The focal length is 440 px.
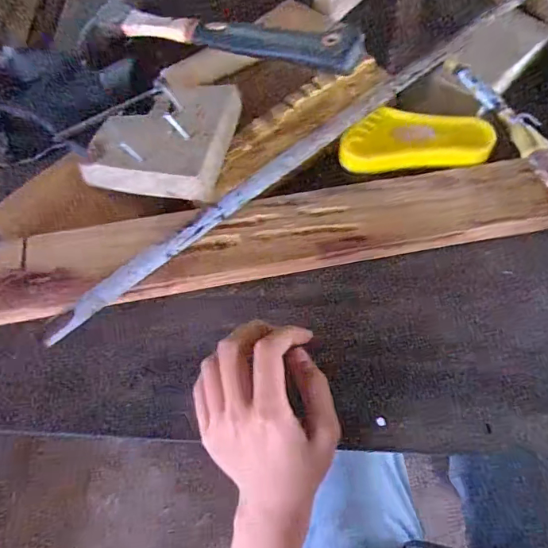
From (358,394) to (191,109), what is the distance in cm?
29.3

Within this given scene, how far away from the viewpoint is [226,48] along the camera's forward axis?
1.303 ft

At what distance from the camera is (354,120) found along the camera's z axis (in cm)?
37.3

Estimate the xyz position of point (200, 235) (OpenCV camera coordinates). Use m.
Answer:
(-0.055, -0.029, 0.332)

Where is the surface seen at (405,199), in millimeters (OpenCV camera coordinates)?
(106, -60, 357)

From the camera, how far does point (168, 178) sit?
13.23 inches

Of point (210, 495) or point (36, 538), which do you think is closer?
point (36, 538)

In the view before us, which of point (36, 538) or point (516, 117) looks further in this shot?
point (516, 117)

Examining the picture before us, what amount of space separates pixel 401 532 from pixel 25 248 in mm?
461

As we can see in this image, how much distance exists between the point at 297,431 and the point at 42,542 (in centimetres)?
16.5

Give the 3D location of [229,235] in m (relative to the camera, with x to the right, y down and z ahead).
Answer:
(-0.033, -0.029, 0.335)

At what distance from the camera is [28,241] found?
33.2cm

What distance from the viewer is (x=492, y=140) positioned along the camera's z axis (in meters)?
0.363

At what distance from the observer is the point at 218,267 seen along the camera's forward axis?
1.107 ft

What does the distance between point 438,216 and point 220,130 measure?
0.189 metres

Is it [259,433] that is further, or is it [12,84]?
[12,84]

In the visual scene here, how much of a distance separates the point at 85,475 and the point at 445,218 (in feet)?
1.078

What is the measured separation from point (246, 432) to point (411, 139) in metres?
0.267

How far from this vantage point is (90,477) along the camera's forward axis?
301mm

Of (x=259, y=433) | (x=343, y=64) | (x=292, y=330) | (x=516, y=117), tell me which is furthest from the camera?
(x=516, y=117)

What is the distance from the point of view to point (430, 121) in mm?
372

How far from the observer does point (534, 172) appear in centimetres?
35.0

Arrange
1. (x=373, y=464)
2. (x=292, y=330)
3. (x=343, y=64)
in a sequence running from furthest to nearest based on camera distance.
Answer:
1. (x=373, y=464)
2. (x=343, y=64)
3. (x=292, y=330)
